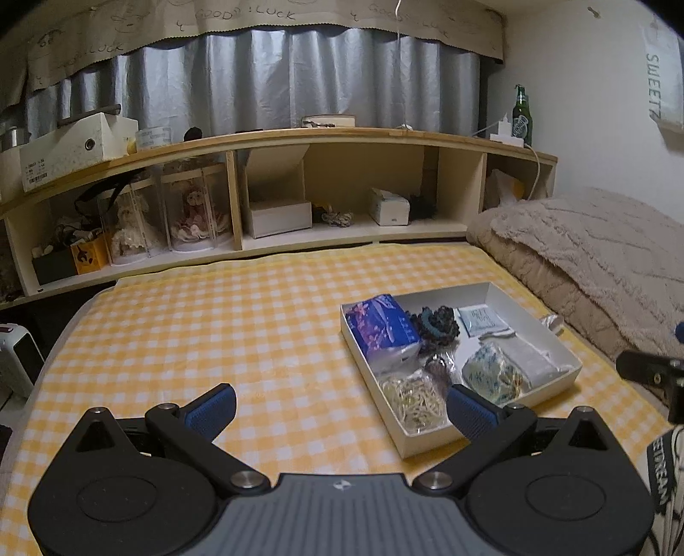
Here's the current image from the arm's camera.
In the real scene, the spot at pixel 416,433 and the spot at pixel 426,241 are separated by 68cm, point to point.
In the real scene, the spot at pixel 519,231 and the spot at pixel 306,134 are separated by 56cm, point to point.
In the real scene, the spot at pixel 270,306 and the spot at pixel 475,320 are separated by 39cm, point to point.
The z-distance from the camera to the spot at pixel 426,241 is 91cm.
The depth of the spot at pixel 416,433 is 36cm.
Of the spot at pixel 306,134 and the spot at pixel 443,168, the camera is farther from the spot at pixel 443,168.
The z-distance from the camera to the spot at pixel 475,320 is 55cm.
